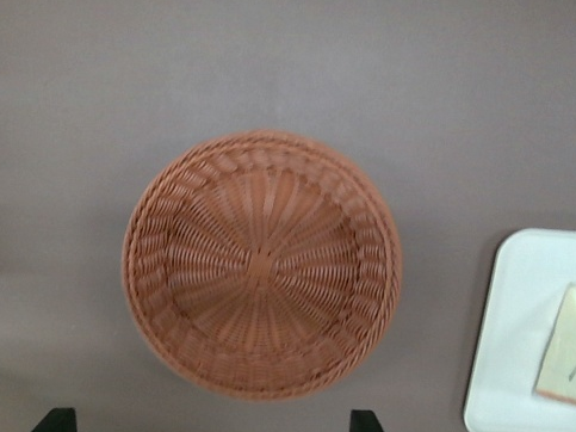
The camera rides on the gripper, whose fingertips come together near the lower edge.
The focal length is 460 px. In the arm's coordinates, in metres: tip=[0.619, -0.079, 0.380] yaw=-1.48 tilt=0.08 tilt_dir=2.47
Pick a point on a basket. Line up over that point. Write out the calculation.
Basket: at (260, 263)
Where the gripper would land: (255, 243)
Gap right in the image ~ 0.004 m
Gap up in the image ~ -0.022 m
Image right, in the arm's axes = (cos(yaw), sin(yaw)) = (cos(-1.48), sin(-1.48)) = (0.091, -0.996)
Image up, in the arm's axes = (-sin(yaw), cos(yaw)) = (0.996, 0.091)
Move = gap right * image right + gap up * image up = 0.004 * (0.091, -0.996) + (-0.022) * (0.996, 0.091) = (-0.022, -0.006) m
Goal = tip + move = (0.619, -0.079) + (-0.022, -0.006) = (0.597, -0.085) m
Distance to move = sqrt((-0.022)**2 + (-0.006)**2) = 0.023 m
Lined up to begin with (within 0.02 m)? 0.023 >= 0.02, so no
